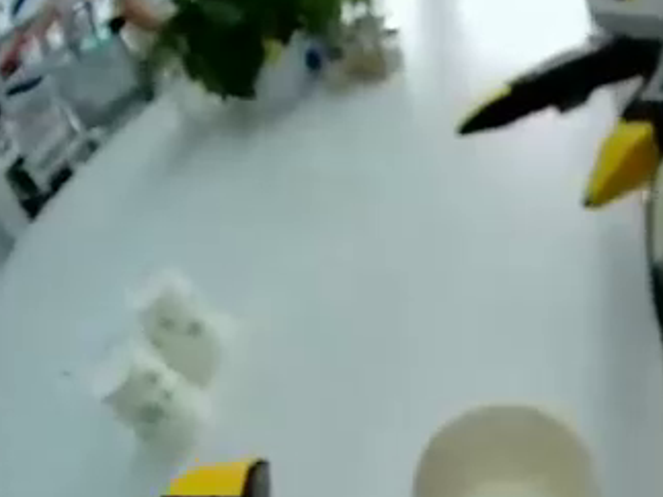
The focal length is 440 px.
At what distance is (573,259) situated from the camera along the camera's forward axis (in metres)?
0.319

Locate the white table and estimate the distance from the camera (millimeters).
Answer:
(403,245), 396 millimeters

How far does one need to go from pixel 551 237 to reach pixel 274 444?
28.5cm

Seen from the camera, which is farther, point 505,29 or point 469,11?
point 469,11

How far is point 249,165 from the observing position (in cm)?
62.4

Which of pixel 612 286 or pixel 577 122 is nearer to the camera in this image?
pixel 612 286

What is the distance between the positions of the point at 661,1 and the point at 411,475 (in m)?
0.319

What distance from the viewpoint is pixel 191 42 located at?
64.3 centimetres

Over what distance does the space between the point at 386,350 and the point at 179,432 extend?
0.177 m

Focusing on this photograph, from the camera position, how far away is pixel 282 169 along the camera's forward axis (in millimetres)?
581

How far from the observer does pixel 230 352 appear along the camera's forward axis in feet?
1.216

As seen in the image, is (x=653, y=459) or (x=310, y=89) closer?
(x=653, y=459)

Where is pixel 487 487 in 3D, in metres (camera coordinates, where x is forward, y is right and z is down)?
(0.147, 0.055, 0.095)

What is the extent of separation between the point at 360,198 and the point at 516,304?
0.221m

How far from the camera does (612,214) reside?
0.342 meters

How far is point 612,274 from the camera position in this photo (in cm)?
29.4

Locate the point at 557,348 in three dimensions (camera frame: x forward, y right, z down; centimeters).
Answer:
(26.8, 15.3, 7.0)

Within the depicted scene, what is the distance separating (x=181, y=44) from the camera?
2.158ft
